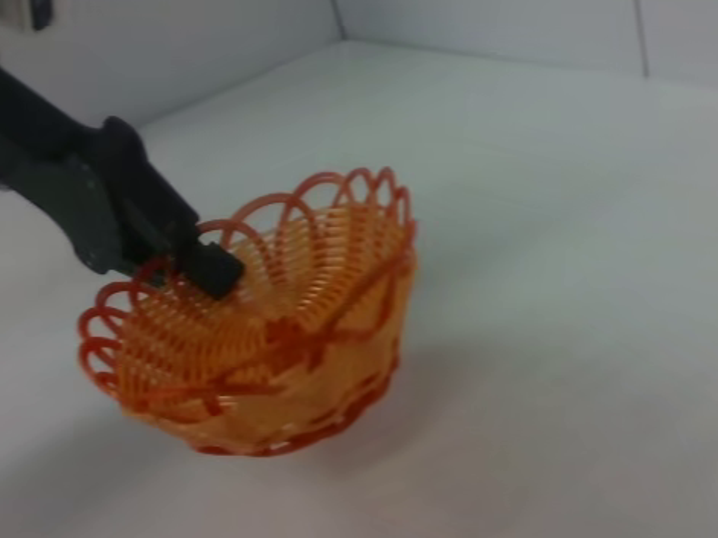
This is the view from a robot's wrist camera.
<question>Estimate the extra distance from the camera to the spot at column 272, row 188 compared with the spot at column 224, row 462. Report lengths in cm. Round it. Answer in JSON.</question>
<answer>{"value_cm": 26}</answer>
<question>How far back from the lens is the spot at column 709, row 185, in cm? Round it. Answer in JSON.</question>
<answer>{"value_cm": 46}</answer>
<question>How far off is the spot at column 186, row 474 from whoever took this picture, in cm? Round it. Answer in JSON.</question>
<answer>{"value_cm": 37}</answer>
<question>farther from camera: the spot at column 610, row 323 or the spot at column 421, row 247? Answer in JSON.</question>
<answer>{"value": "spot at column 421, row 247"}</answer>
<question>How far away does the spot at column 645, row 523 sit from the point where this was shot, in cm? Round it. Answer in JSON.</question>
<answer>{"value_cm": 28}</answer>
